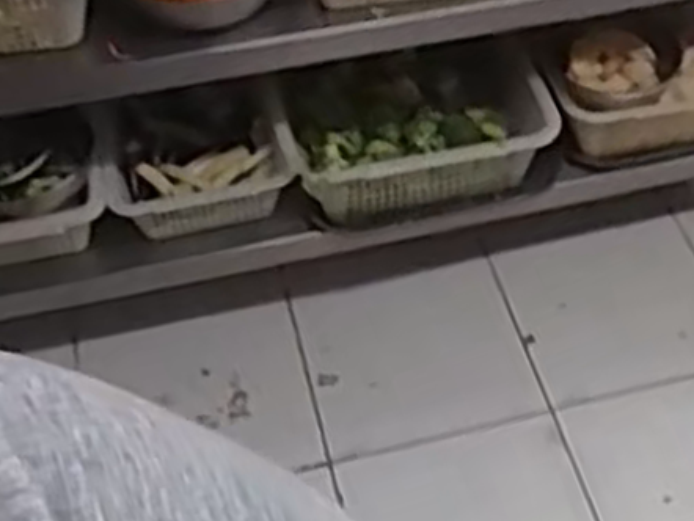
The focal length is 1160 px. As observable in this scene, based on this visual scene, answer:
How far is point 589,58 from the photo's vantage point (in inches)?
58.65

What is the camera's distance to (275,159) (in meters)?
1.479

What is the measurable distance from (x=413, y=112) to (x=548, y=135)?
0.245m

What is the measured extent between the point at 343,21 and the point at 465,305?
540 millimetres

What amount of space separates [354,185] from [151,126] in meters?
0.298

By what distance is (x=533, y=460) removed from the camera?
1.488m

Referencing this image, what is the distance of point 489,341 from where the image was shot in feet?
5.322

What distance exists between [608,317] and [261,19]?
68.7 centimetres

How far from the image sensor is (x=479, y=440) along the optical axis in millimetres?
1523

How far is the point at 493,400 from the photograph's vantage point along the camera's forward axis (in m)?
1.564

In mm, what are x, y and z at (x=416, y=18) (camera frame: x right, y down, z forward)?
(78, -269, 1274)

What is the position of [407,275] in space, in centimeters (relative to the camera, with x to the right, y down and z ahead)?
(9.0, 2.1, 170.9)

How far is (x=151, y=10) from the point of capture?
1243mm

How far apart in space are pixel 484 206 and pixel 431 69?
20.0 centimetres

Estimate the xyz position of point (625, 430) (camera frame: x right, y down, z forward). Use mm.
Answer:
(368, 224, 1519)

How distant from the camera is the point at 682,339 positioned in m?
1.591

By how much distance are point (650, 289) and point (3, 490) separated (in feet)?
5.110

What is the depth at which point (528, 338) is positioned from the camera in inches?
63.91
